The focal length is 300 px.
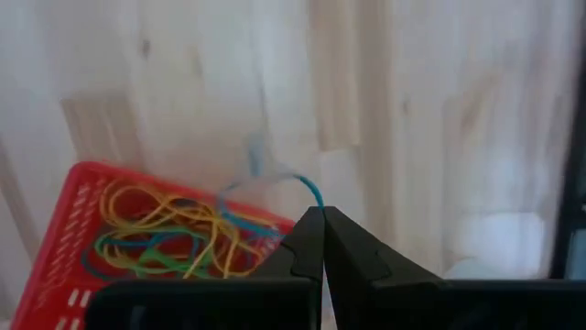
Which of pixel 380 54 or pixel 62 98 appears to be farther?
pixel 380 54

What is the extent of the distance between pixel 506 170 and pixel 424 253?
0.527 ft

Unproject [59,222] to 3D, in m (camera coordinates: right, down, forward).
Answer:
(-0.120, 0.028, 0.151)

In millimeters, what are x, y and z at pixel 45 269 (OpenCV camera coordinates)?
(-132, 54, 156)

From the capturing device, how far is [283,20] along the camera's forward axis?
0.231 m

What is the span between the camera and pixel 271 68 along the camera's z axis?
0.235 metres

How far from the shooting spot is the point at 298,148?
0.849 ft

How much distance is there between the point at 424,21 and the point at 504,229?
31.0 cm

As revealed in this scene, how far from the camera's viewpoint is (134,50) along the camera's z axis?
196 mm

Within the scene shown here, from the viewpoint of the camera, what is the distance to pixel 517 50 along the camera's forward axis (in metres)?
0.346

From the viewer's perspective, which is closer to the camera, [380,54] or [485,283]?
[485,283]

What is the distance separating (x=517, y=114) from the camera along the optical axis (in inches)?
14.58

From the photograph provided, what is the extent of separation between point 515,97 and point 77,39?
447mm

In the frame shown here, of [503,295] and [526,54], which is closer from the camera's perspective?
[503,295]

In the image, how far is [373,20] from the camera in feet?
0.861

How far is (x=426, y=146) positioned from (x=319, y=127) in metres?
0.134

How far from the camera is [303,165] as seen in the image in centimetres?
26.5

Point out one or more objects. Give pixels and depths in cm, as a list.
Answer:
- bin (138,239): 20.7 cm
